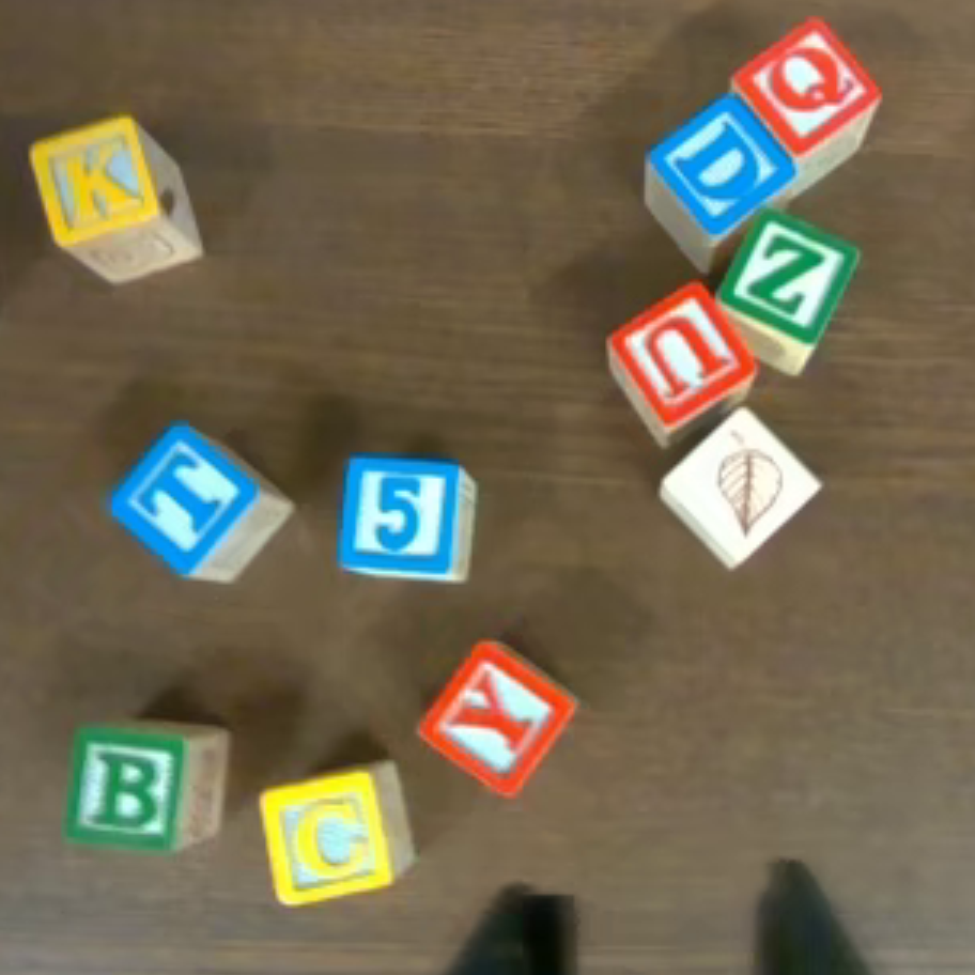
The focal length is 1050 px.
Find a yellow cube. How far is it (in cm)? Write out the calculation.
Position in the image: (338, 825)
Edges: (270, 849), (404, 820)
Apparent size = √((404 − 270)² + (849 − 820)²) = 137 px
Actual size ≈ 3.5 cm
Distance from the camera = focal length × actual size ÷ apparent size = 1050 × 3.5 ÷ 137 = 26.8 cm
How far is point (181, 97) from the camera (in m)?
0.319
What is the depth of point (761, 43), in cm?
31.8
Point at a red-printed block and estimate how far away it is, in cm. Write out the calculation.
Position in the image: (501, 713)
Edges: (461, 768), (535, 667)
Apparent size = √((535 − 461)² + (768 − 667)²) = 125 px
Actual size ≈ 3.2 cm
Distance from the camera = focal length × actual size ÷ apparent size = 1050 × 3.2 ÷ 125 = 26.9 cm
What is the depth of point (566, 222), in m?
0.314
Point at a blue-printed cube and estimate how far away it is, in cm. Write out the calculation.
Position in the image: (408, 514)
Edges: (345, 511), (473, 524)
Apparent size = √((473 − 345)² + (524 − 511)²) = 129 px
Actual size ≈ 3.4 cm
Distance from the camera = focal length × actual size ÷ apparent size = 1050 × 3.4 ÷ 129 = 27.7 cm
